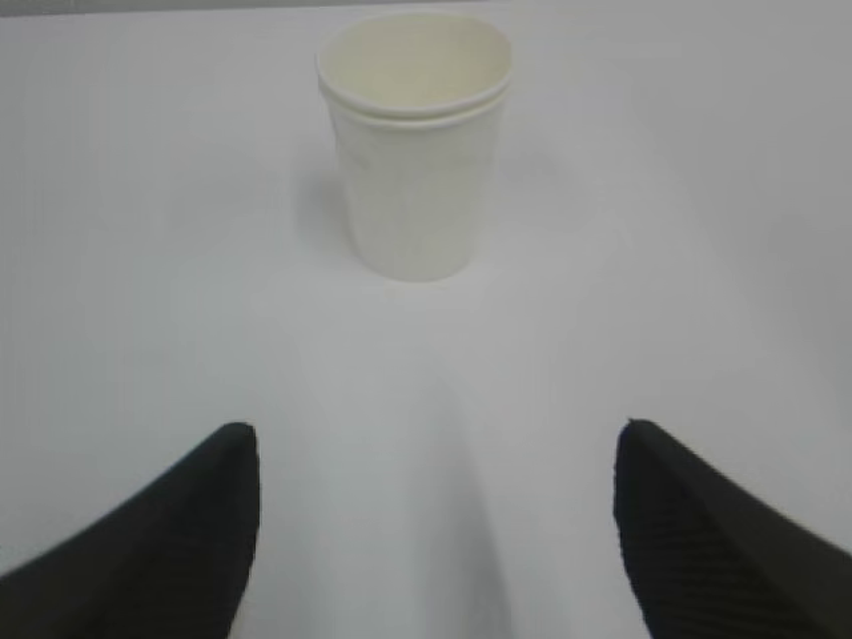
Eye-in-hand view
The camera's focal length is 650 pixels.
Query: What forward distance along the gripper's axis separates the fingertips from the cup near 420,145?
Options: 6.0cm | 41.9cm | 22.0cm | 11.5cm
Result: 11.5cm
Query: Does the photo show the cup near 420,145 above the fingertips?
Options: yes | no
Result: yes
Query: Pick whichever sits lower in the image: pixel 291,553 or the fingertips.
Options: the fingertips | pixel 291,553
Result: pixel 291,553
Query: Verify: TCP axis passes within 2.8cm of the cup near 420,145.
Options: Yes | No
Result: No
